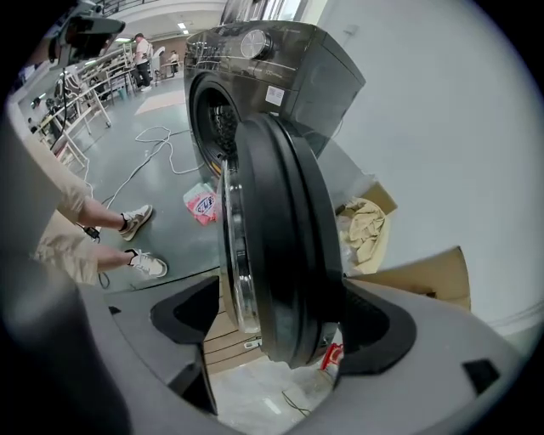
nearer item, point (295, 100) vs point (201, 121): point (295, 100)
measured depth of point (184, 230): 683 millimetres
d(point (295, 100), point (201, 121)): 559 millimetres
Distance (point (173, 119), point (376, 180)): 2203 millimetres
